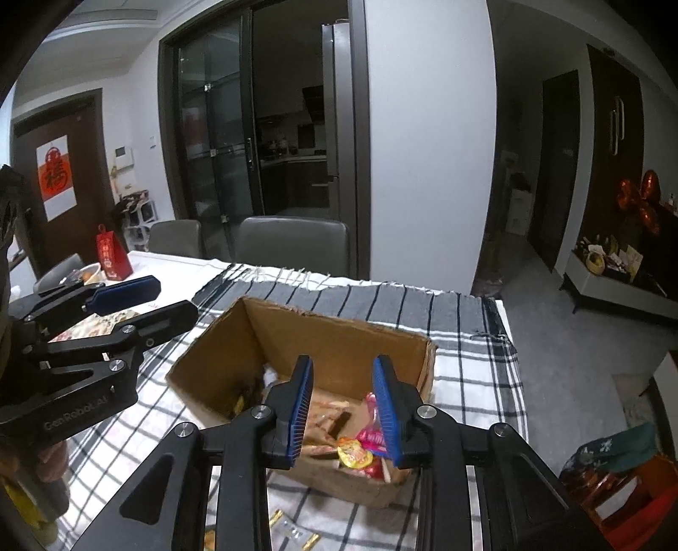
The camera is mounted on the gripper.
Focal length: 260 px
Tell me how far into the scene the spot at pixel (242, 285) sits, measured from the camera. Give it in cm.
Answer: About 61.9cm.
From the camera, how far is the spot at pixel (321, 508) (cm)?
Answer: About 22.0cm.
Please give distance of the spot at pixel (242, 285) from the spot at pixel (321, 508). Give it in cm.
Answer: About 52.8cm.
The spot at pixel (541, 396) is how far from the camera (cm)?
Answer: About 101.6cm.
